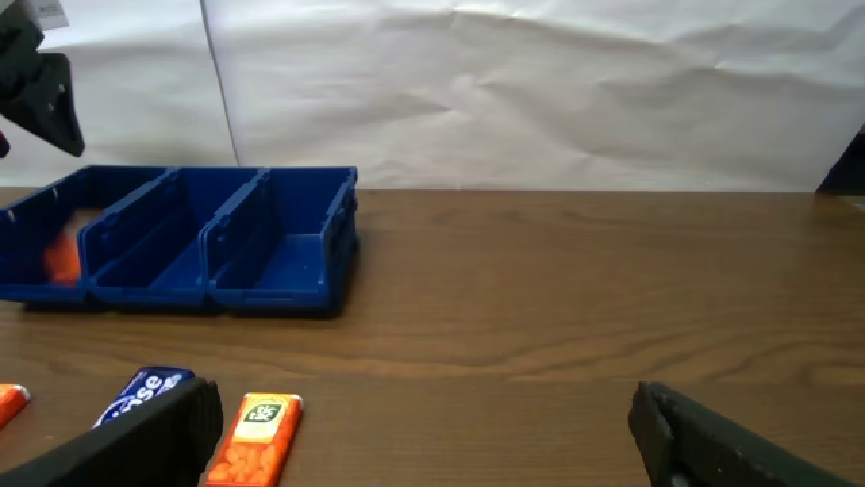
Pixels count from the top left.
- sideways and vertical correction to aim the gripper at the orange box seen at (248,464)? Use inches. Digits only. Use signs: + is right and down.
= -4.2, 6.0
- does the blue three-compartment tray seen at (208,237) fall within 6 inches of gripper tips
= No.
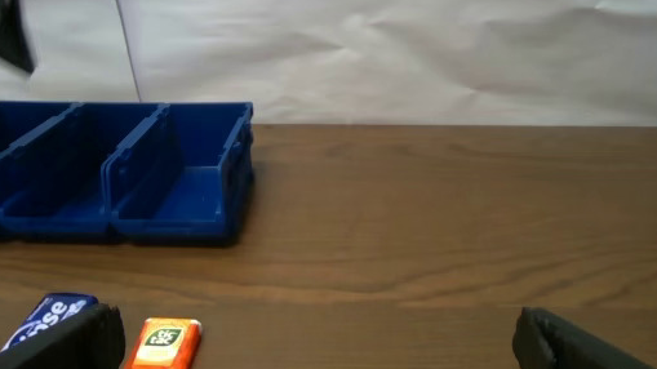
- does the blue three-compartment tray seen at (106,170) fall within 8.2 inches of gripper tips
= No.
